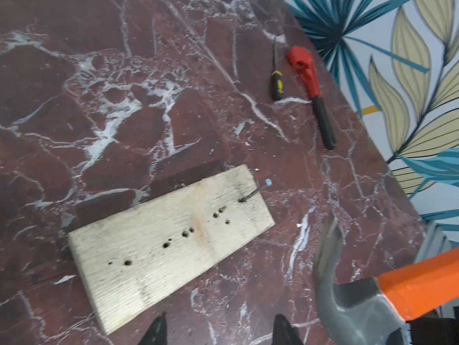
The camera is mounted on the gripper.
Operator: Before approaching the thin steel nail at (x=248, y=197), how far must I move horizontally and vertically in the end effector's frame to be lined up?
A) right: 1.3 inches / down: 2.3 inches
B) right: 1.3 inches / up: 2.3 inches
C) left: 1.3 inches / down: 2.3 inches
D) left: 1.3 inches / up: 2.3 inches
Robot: A)
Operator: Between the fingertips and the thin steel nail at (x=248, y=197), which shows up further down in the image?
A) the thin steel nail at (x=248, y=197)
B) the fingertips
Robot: B)
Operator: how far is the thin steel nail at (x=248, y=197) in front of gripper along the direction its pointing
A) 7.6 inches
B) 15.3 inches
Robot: A)
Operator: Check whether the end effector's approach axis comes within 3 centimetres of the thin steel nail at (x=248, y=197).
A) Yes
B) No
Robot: B)
